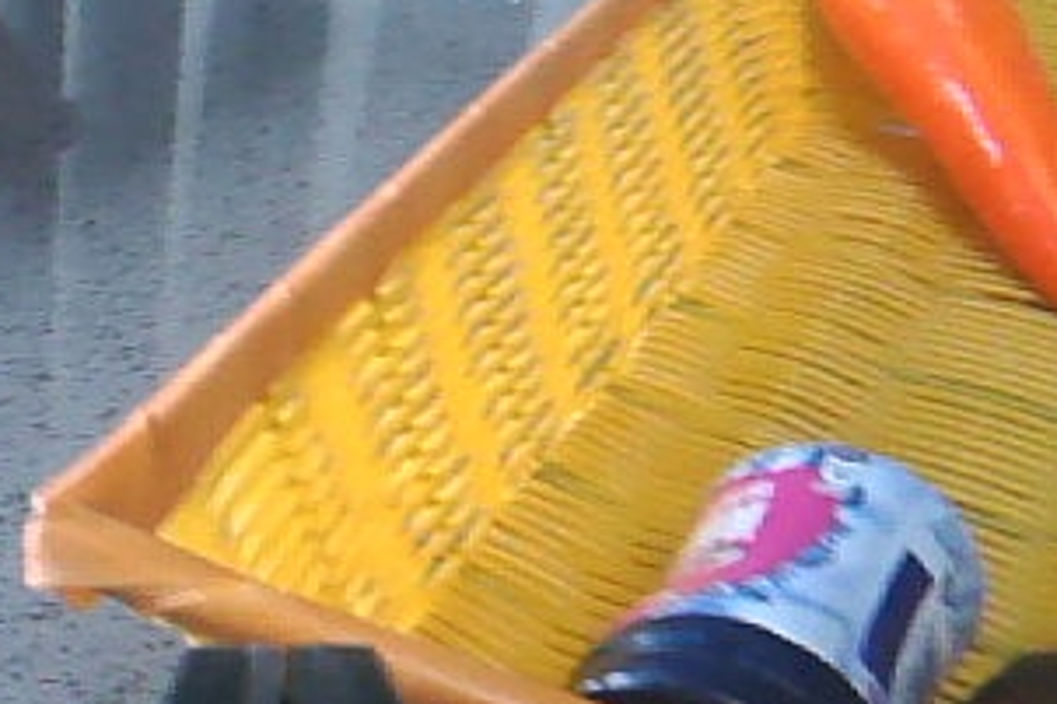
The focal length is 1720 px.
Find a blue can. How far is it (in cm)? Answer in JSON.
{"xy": [817, 611], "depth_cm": 24.6}
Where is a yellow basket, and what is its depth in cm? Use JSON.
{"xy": [677, 253], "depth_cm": 42.8}
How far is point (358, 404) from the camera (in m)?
0.291
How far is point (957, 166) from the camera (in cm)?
45.3
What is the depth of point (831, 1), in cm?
48.1
